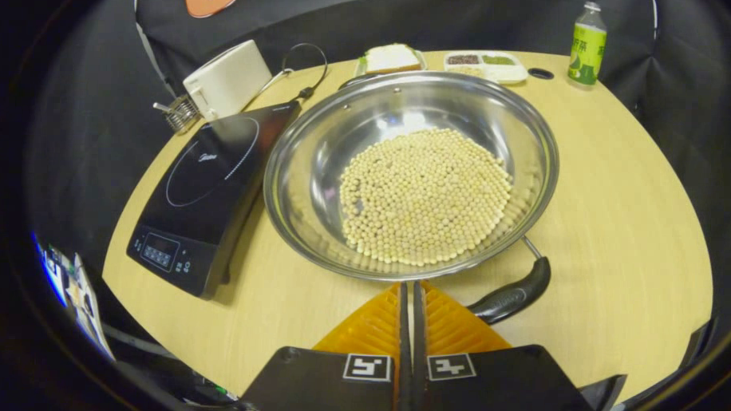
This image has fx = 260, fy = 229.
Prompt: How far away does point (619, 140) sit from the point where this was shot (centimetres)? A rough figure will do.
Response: That's 22 centimetres.

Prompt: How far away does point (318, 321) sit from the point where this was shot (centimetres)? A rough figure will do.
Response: That's 22 centimetres.

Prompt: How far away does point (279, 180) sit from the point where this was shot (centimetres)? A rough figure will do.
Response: That's 24 centimetres.

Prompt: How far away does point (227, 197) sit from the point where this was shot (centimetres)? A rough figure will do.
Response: That's 28 centimetres.

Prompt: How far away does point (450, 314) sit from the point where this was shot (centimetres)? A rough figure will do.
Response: That's 11 centimetres.

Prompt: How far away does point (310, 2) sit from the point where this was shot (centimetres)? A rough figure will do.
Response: That's 50 centimetres.

